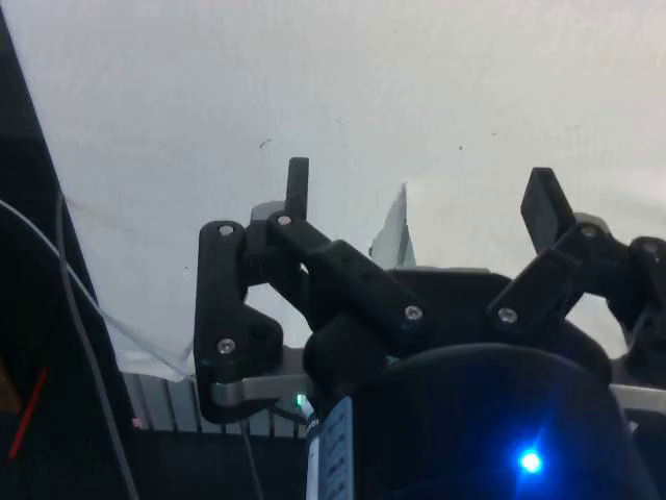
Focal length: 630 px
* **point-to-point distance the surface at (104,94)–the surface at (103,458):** 73.2cm
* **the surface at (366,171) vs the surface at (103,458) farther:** The surface at (103,458)
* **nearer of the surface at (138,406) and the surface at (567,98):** The surface at (567,98)
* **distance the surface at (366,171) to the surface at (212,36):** 19.9cm
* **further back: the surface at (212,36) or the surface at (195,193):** The surface at (195,193)
